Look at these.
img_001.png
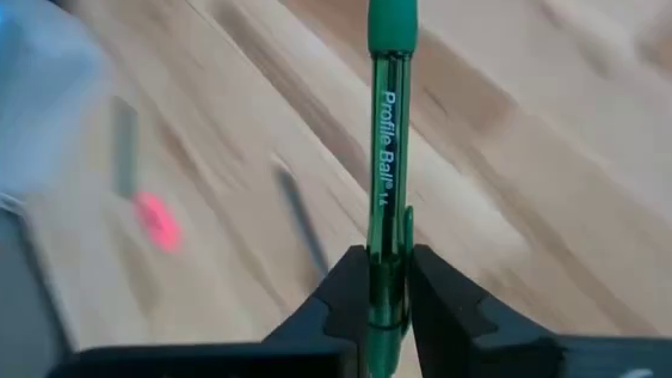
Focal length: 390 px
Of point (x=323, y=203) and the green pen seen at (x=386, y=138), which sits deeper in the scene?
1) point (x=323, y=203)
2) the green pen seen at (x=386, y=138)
1)
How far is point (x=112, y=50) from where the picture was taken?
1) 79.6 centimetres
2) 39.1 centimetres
2)
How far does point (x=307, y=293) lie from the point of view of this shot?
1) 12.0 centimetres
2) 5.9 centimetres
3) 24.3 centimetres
3)
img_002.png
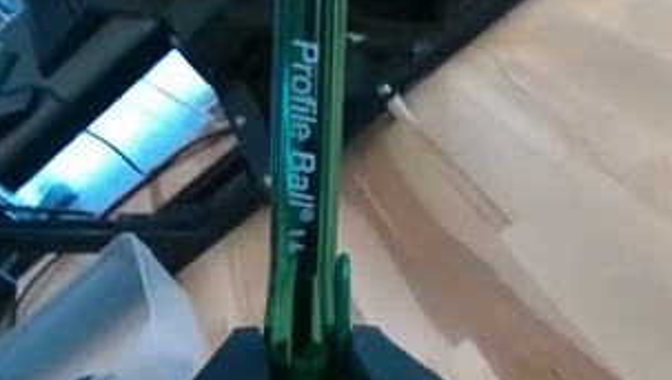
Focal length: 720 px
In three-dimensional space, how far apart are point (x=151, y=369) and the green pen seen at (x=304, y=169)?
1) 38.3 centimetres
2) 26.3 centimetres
1)
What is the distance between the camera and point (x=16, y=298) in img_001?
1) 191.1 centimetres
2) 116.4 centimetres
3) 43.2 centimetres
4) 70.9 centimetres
3)
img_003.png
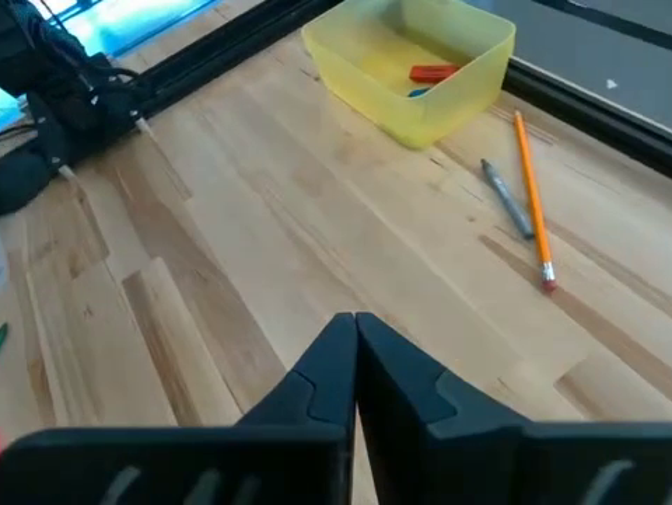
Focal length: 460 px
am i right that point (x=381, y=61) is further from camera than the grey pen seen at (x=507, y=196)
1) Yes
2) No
1)
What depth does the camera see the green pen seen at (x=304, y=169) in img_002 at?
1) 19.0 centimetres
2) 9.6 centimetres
2)
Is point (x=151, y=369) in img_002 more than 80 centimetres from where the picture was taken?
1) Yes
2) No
2)
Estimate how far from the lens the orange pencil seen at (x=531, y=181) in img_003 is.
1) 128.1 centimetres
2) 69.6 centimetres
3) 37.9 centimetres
3)
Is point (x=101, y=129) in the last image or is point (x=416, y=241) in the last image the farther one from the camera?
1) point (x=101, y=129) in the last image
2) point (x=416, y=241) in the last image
1)
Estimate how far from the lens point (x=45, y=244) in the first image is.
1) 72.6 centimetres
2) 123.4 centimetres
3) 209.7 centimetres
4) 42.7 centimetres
4)
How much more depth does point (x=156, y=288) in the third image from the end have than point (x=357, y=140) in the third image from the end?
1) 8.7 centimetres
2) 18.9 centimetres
1)
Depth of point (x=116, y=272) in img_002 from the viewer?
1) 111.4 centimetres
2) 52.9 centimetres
2)
